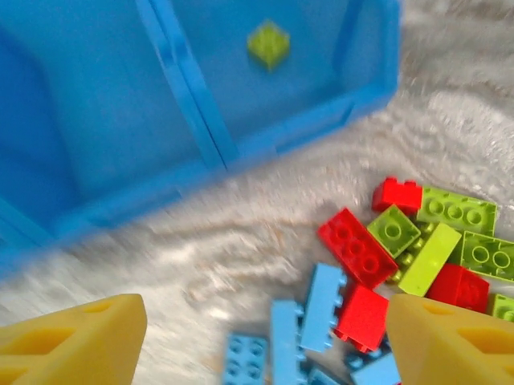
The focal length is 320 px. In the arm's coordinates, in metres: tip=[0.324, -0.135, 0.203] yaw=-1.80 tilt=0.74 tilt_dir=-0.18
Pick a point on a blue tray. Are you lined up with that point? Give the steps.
Blue tray: at (134, 102)
Going straight down, the gripper lands at: (274, 295)
Offset right in the picture ≈ -0.141 m
Offset up in the picture ≈ 0.187 m
Picture right, in the arm's axes = (cos(yaw), sin(yaw)) = (cos(-1.80), sin(-1.80)) = (-0.227, -0.974)
Picture up, in the arm's axes = (-sin(yaw), cos(yaw)) = (0.974, -0.227)
Move = offset right × picture right + offset up × picture up = -0.141 × (-0.227, -0.974) + 0.187 × (0.974, -0.227) = (0.214, 0.095) m
Target = tip + move = (0.324, -0.135) + (0.214, 0.095) = (0.538, -0.040) m
Distance to move = √(0.214² + 0.095²) = 0.234 m
Lined up (within 0.02 m)? 0.234 ≥ 0.02, so no
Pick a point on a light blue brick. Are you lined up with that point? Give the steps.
Light blue brick: at (287, 356)
Going straight down, the gripper lands at: (274, 295)
Offset right in the picture ≈ 0.010 m
Offset up in the picture ≈ -0.043 m
Picture right, in the arm's axes = (cos(yaw), sin(yaw)) = (cos(-1.80), sin(-1.80)) = (-0.227, -0.974)
Picture up, in the arm's axes = (-sin(yaw), cos(yaw)) = (0.974, -0.227)
Move = offset right × picture right + offset up × picture up = 0.010 × (-0.227, -0.974) + (-0.043) × (0.974, -0.227) = (-0.044, 0.000) m
Target = tip + move = (0.324, -0.135) + (-0.044, 0.000) = (0.280, -0.135) m
Distance to move = √((-0.044)² + 0.000²) = 0.044 m
Lined up (within 0.02 m)? 0.044 ≥ 0.02, so no
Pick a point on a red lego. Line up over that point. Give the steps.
Red lego: at (368, 264)
Going straight down, the gripper lands at: (274, 295)
Offset right in the picture ≈ 0.077 m
Offset up in the picture ≈ 0.024 m
Picture right, in the arm's axes = (cos(yaw), sin(yaw)) = (cos(-1.80), sin(-1.80)) = (-0.227, -0.974)
Picture up, in the arm's axes = (-sin(yaw), cos(yaw)) = (0.974, -0.227)
Move = offset right × picture right + offset up × picture up = 0.077 × (-0.227, -0.974) + 0.024 × (0.974, -0.227) = (0.006, -0.080) m
Target = tip + move = (0.324, -0.135) + (0.006, -0.080) = (0.330, -0.215) m
Distance to move = √(0.006² + (-0.080)²) = 0.080 m
Lined up already (within 0.02 m)? 0.080 ≥ 0.02, so no
